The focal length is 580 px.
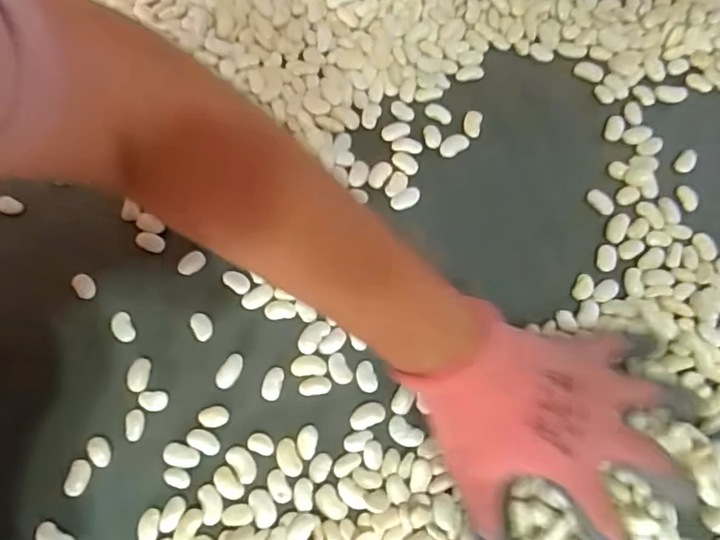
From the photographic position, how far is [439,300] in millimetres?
282

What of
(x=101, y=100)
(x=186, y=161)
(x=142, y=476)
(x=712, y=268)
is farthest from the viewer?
(x=712, y=268)

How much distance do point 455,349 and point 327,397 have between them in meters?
0.117

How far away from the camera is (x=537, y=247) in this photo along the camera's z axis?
407 mm

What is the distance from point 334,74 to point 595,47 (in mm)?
206

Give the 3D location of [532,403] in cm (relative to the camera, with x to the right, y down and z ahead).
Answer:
(9.1, 7.1, 30.5)

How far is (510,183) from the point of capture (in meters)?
0.421

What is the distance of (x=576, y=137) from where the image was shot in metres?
0.429

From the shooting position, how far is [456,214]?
41.4 centimetres

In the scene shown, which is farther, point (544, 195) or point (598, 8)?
point (598, 8)

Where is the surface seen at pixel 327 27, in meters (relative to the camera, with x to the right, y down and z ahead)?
(-0.026, -0.192, 0.456)

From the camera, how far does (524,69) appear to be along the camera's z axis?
0.453 m

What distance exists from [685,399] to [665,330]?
0.166 ft

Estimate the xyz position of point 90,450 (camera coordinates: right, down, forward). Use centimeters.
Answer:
(-16.7, 11.2, 35.7)

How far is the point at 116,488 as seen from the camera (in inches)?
14.04

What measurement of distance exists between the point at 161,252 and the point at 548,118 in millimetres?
302

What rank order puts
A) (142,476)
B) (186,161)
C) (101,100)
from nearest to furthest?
(101,100) → (186,161) → (142,476)

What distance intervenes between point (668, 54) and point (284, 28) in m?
0.302

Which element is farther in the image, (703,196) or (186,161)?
(703,196)

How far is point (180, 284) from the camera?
39.3 cm

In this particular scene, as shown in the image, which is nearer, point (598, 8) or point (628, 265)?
point (628, 265)

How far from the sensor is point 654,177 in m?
0.418

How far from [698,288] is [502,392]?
19.1cm
